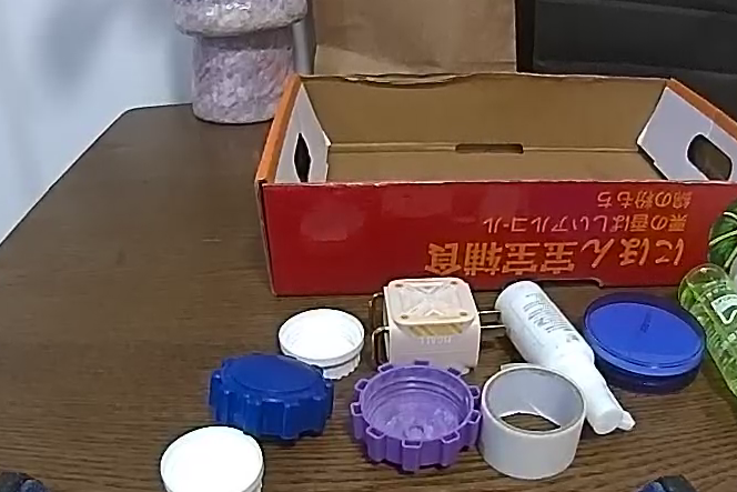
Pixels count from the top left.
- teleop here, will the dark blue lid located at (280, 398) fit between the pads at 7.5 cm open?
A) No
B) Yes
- B
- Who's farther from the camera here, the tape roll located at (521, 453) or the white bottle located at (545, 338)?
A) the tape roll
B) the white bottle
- B
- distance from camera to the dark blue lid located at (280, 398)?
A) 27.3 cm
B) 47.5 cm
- A
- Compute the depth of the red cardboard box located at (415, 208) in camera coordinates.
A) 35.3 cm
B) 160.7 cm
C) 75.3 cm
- A
